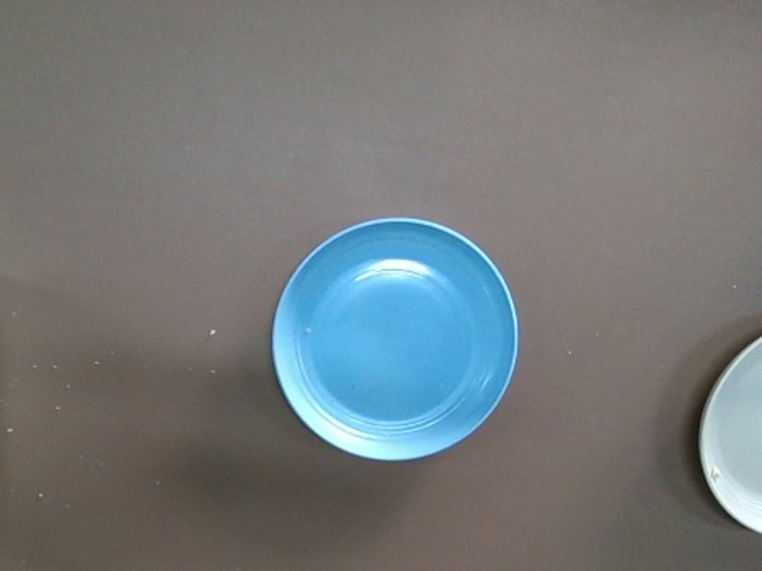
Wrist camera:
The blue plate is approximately 20 centimetres in width.
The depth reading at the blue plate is 53 centimetres.
